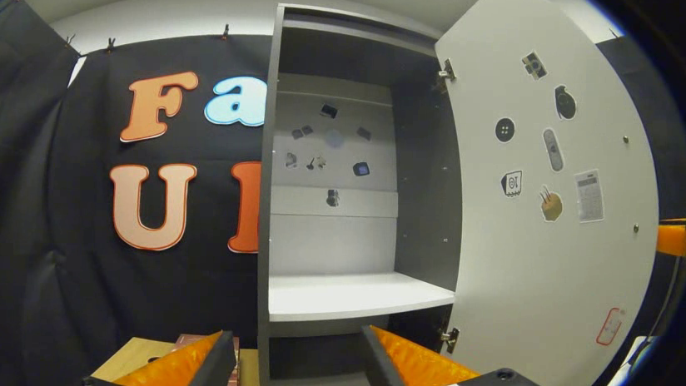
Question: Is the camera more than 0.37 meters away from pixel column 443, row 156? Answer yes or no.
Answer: Yes.

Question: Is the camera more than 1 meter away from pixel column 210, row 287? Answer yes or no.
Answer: No.

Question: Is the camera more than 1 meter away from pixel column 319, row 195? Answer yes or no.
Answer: No.

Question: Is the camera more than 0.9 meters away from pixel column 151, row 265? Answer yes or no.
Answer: No.

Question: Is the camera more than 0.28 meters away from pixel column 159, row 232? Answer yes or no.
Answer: Yes.

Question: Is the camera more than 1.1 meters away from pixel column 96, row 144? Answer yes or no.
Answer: No.

